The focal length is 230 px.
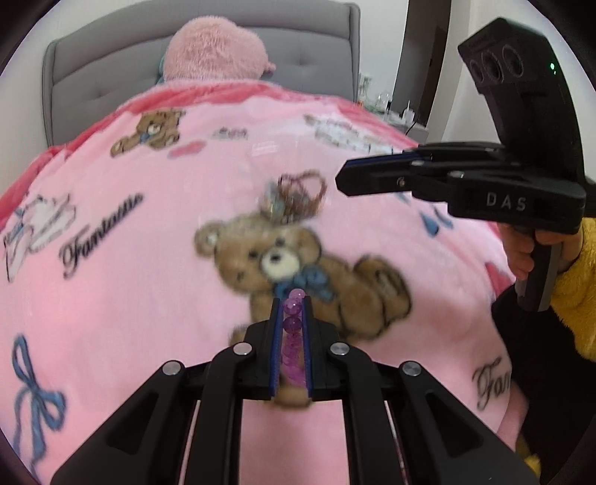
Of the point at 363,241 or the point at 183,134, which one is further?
the point at 183,134

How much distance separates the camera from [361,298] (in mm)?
216

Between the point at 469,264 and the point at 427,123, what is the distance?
235.9 centimetres

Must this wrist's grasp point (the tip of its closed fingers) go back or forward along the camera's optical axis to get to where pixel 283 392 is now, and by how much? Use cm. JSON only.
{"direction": "forward", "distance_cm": 2.1}

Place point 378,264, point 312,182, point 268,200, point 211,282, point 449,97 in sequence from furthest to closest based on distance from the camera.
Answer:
point 449,97, point 312,182, point 268,200, point 378,264, point 211,282

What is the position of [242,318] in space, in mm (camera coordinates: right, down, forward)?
(-46, 58, 191)

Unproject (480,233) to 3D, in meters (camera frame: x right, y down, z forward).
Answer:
(0.346, -0.033, 0.324)

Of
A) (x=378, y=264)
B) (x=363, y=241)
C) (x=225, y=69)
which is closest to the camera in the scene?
(x=378, y=264)

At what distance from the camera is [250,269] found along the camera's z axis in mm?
226

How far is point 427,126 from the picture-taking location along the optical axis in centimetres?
184.2

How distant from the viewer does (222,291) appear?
207 millimetres

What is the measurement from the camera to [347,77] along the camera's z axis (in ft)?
2.88

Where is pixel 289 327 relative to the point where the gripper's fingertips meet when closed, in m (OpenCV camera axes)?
(-0.003, 0.006, -0.011)

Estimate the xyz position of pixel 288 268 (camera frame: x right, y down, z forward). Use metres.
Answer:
(-0.007, 0.017, 0.232)

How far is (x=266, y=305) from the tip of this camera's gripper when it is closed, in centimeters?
7.8

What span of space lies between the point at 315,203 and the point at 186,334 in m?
0.22

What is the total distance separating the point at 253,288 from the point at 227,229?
88 mm

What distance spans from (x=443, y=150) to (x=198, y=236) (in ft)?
0.83

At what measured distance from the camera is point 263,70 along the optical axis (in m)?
0.69

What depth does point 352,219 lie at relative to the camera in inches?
11.53

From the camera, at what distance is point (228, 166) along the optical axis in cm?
35.2

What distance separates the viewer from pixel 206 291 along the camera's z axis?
20.5 cm

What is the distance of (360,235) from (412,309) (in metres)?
0.11

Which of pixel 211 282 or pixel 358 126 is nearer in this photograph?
pixel 211 282

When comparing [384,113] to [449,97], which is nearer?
[384,113]

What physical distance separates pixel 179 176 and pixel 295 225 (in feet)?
0.69

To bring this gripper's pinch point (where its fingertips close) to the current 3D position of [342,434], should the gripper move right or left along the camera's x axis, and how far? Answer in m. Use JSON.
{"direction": "right", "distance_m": 0.036}
